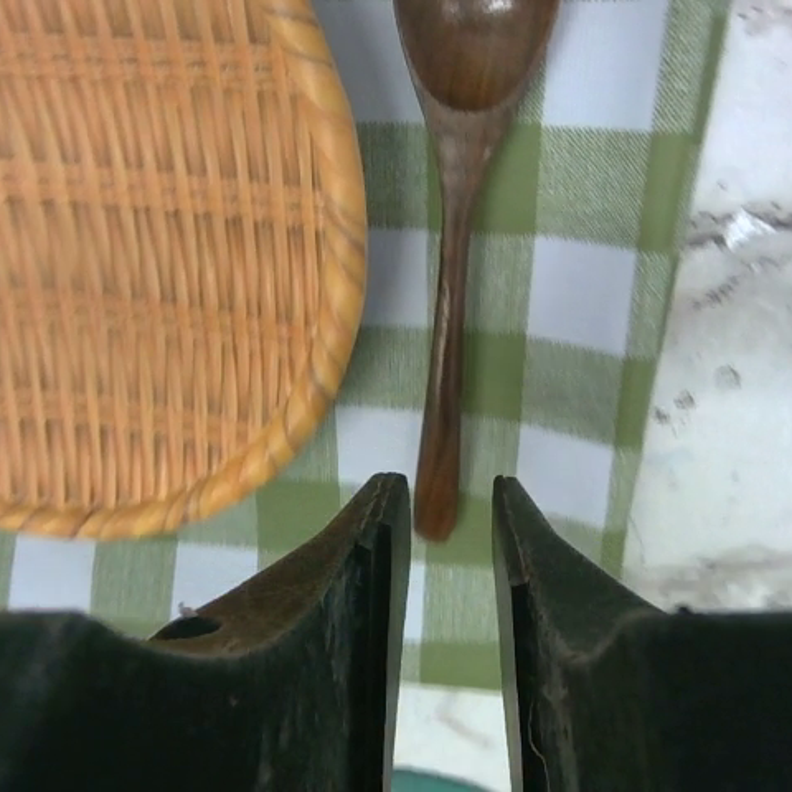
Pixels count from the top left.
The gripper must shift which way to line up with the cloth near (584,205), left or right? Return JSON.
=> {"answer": "right"}
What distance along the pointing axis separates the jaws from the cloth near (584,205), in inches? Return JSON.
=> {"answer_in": 2}
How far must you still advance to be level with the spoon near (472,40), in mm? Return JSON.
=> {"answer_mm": 61}
